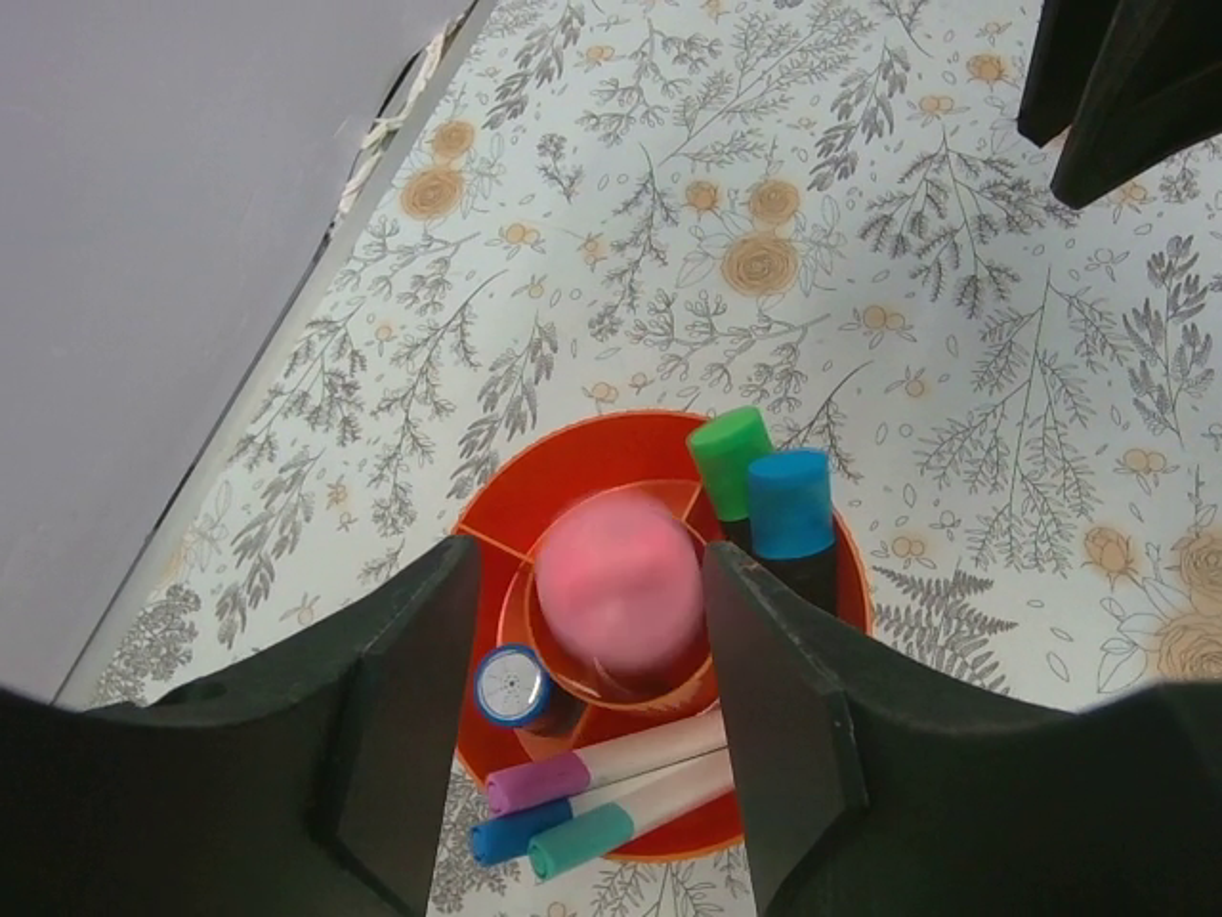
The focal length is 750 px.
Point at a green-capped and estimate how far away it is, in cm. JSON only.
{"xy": [732, 440], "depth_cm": 24.1}
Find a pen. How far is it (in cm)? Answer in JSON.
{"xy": [787, 482], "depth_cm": 23.0}
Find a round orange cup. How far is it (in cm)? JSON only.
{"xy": [634, 449], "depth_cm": 28.2}
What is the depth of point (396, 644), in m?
0.092
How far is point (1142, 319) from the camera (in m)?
0.348
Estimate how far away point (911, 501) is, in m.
0.339
